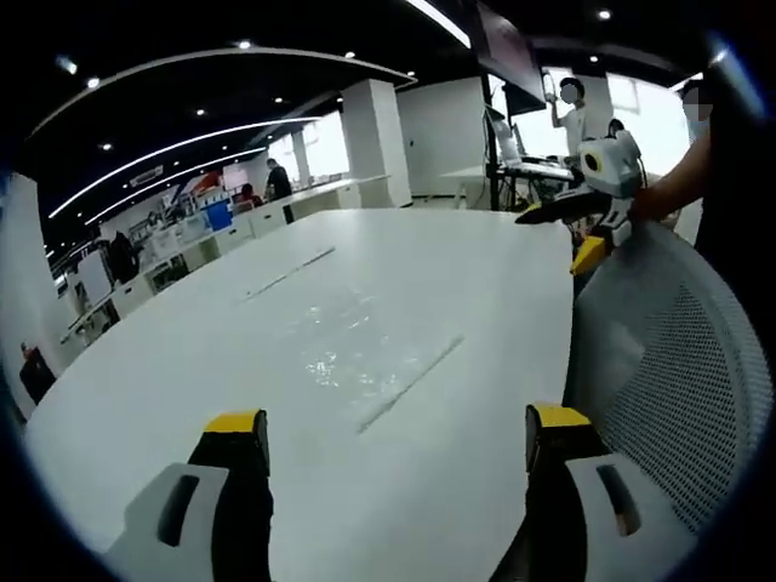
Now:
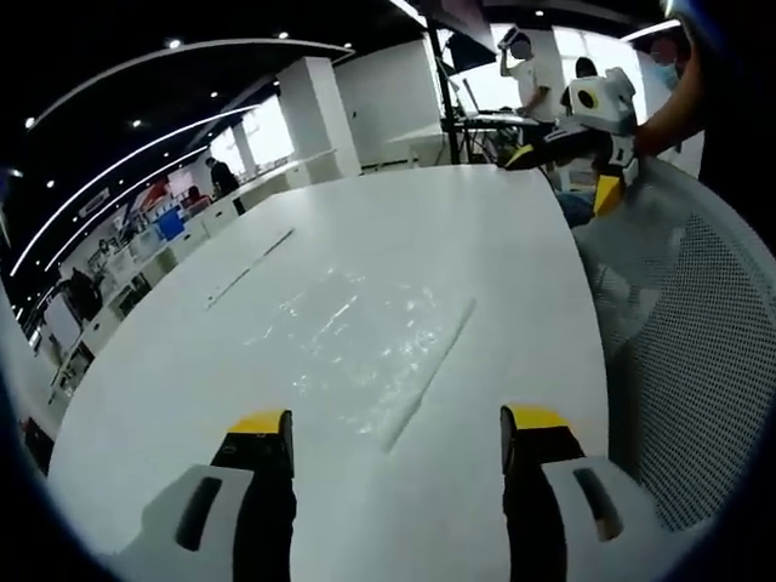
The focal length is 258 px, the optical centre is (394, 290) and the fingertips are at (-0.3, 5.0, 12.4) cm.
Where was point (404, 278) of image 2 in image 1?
[416, 307]
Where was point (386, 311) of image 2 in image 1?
[393, 330]
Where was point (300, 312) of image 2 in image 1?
[322, 321]
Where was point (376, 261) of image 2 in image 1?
[396, 289]
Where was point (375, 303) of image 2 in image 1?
[386, 323]
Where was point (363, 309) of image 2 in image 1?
[375, 326]
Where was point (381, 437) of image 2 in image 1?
[357, 422]
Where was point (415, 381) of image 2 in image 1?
[397, 385]
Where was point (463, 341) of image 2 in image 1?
[446, 362]
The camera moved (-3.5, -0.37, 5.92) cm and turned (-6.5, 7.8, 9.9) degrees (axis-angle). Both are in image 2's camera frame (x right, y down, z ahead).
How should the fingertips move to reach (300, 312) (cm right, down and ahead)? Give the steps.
Match in image 1: (322, 321)
Lens distortion: too large to triangulate
Estimated depth ~ 31.8 cm
Right of the camera ~ -12.2 cm
Down from the camera ~ 2.8 cm
From the fingertips = (right, down, depth) - fingertips = (-12.2, 2.8, 31.8) - (-0.3, 5.0, 12.4) = (-11.9, -2.2, 19.4) cm
Between the fingers? no
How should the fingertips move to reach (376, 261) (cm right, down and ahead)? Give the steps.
Match in image 1: (396, 289)
Lens distortion: small
With the camera's turn undone = (396, 289) rotated by (6.5, -7.8, -9.9) degrees = (358, 262)
Disparity in x = 358 - 376 = -18 px
Pixels from centre = 358 - 394 = -36 px
Depth = (focal length * move right - pixels from centre * move ahead) / disparity = (258 * (-3.5) - (-36) * 5.92) / (-18) = (-903 - (-213.12)) / (-18) = -689.88 / (-18) = 38.3 cm
Right of the camera = (x - centre x) * depth / focal length = (376 - 394) * 38.3 / 258 = -2.7 cm
Down from the camera = (y - centre y) * depth / focal length = (261 - 290) * 38.3 / 258 = -4.3 cm
From the fingertips = (right, down, depth) - fingertips = (-2.7, -4.3, 38.3) - (-0.3, 5.0, 12.4) = (-2.4, -9.3, 25.9) cm
Between the fingers? no
